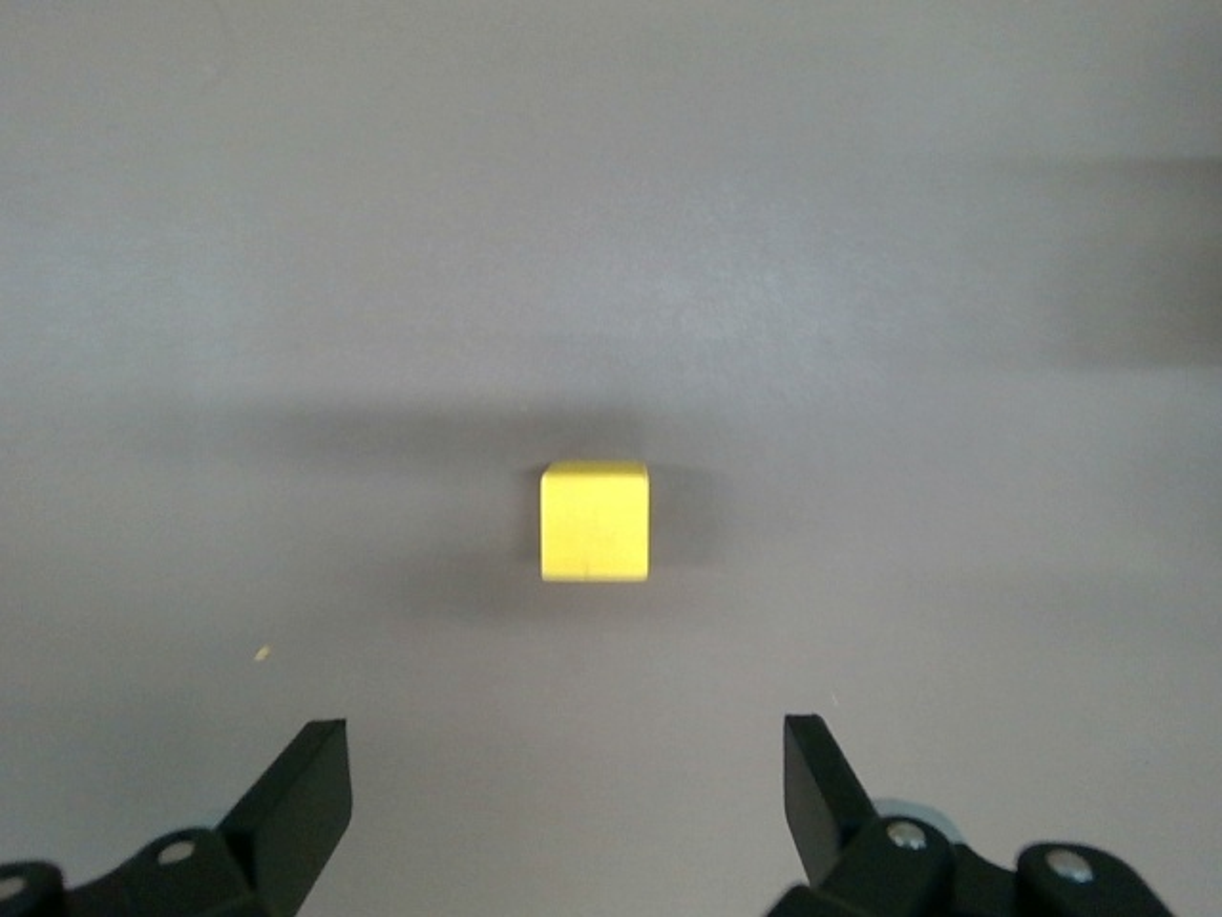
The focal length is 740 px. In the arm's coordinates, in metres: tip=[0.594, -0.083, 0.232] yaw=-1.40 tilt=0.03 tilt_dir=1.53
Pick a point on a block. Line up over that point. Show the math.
Block: pixel (594, 520)
Where the gripper would land: (600, 550)
Offset right in the picture ≈ -0.003 m
Offset up in the picture ≈ 0.014 m
Picture right, in the arm's axes = (cos(yaw), sin(yaw)) = (cos(-1.40), sin(-1.40)) = (0.170, -0.985)
Picture up, in the arm's axes = (-sin(yaw), cos(yaw)) = (0.985, 0.170)
Move = offset right × picture right + offset up × picture up = -0.003 × (0.170, -0.985) + 0.014 × (0.985, 0.170) = (0.013, 0.005) m
Goal = tip + move = (0.594, -0.083) + (0.013, 0.005) = (0.607, -0.078) m
Length of the move = √(0.013² + 0.005²) = 0.014 m
Lined up before the move (within 0.02 m)? 0.014 < 0.02, so yes
